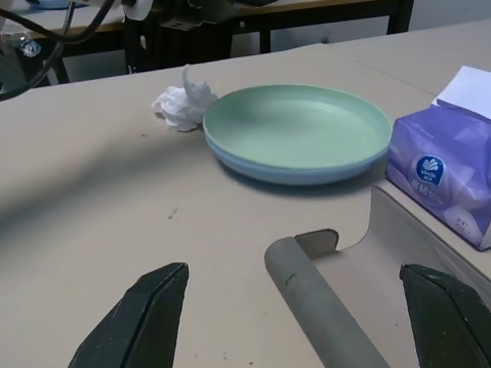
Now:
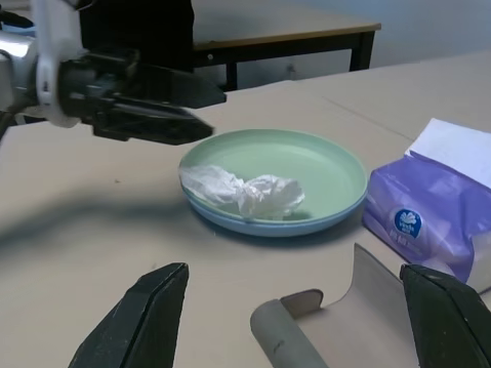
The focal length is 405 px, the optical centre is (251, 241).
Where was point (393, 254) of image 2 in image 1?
[413, 204]
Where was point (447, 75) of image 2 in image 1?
[489, 36]
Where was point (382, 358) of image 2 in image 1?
[395, 297]
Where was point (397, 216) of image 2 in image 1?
[419, 164]
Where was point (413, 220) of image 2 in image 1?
[435, 167]
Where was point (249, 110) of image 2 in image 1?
[277, 70]
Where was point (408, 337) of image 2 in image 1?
hidden
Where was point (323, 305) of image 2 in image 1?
[338, 248]
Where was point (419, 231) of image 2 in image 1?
[441, 177]
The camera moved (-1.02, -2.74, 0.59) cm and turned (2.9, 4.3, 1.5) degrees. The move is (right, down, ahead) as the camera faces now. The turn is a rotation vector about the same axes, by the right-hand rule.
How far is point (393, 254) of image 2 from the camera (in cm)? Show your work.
Same point in image 1: (413, 204)
Lens distortion: small
Without the rotation = (413, 204) rotated by (-2.9, -4.3, -1.5) degrees = (377, 222)
Shift in y = 222 - 254 = -32 px
Pixels from centre = 222 - 241 = -19 px
Depth = (focal length * move down - pixels from centre * move ahead) / shift = (405 * (-2.74) - (-19) * 0.59) / (-32) = (-1109.7 - (-11.21)) / (-32) = -1098.49 / (-32) = 34.3 cm
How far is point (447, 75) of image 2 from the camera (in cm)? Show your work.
Same point in image 1: (489, 36)
Lens distortion: small
Without the rotation = (489, 36) rotated by (-2.9, -4.3, -1.5) degrees = (440, 63)
Shift in y = 63 - 75 = -12 px
Pixels from centre = 63 - 241 = -178 px
Depth = (focal length * move down - pixels from centre * move ahead) / shift = (405 * (-2.74) - (-178) * 0.59) / (-12) = (-1109.7 - (-105.02)) / (-12) = -1004.68 / (-12) = 83.7 cm
